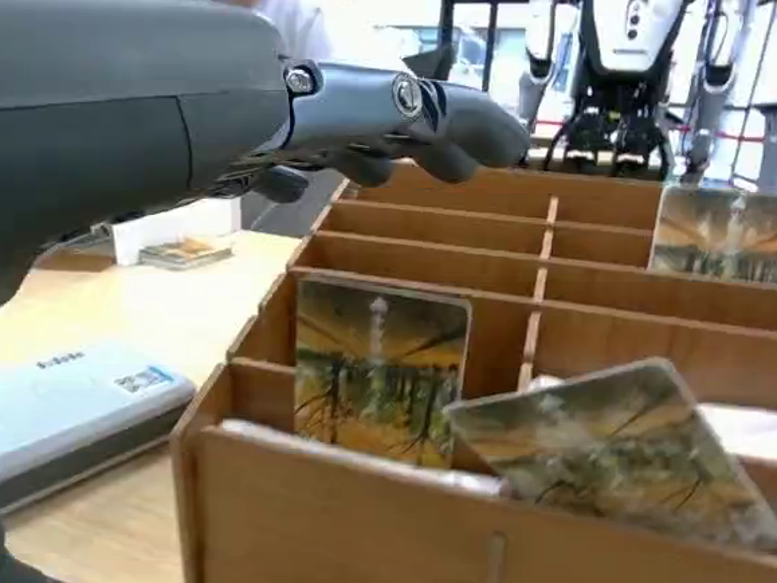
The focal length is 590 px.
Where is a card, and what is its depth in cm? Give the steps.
Location: (383, 336)
Opposite edges: (297, 360), (458, 384)
Apparent span = sqrt((458 - 297)**2 + (384 - 360)**2) = 163 px
True span ~ 5.0 cm
Distance = focal length * true span / apparent span = 590 * 5.0 / 163 = 18.1 cm
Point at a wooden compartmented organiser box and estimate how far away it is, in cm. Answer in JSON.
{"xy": [350, 551], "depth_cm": 16.9}
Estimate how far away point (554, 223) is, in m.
0.235
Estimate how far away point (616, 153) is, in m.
1.928
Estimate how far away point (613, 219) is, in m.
0.248
